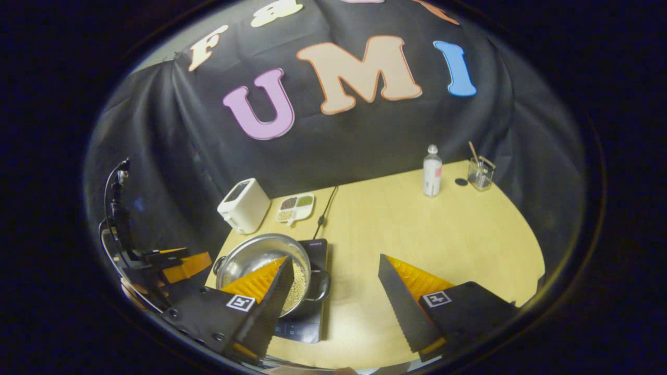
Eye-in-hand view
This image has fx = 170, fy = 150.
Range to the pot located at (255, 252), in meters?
Depth: 0.386 meters.

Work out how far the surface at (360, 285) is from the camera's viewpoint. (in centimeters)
About 33.7 centimeters from the camera.

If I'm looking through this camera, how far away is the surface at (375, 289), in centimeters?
I'd say 31.5 centimeters.

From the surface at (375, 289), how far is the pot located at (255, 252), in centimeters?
roughly 32.0 centimeters

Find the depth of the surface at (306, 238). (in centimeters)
The camera is 52.8 centimeters from the surface at (306, 238).

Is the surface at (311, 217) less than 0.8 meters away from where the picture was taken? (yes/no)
yes

